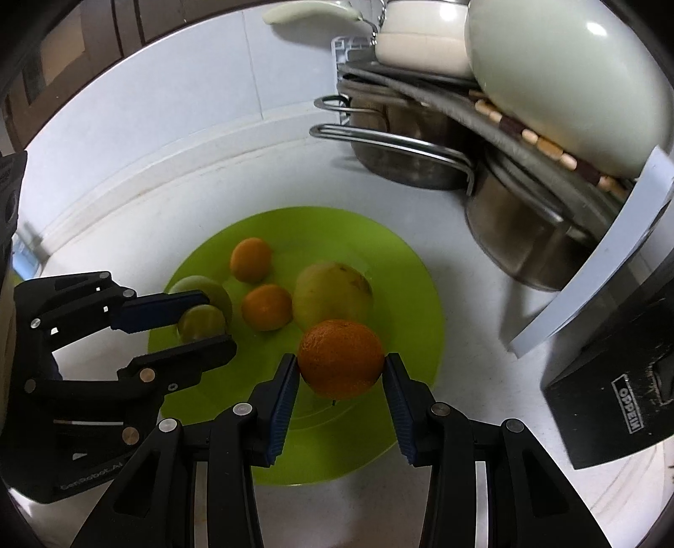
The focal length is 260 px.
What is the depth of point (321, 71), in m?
0.292
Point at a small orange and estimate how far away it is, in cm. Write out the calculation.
Pixel: (340, 354)
Edge pixels: (298, 359), (383, 359)
Apparent size = 383 - 298 = 85 px
Real size ≈ 3.8 cm
Depth = focal length × real size / apparent size = 260 × 3.8 / 85 = 11.6 cm
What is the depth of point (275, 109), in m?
0.329
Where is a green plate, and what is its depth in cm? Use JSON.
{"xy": [331, 440], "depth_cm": 12.8}
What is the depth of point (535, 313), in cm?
17.7
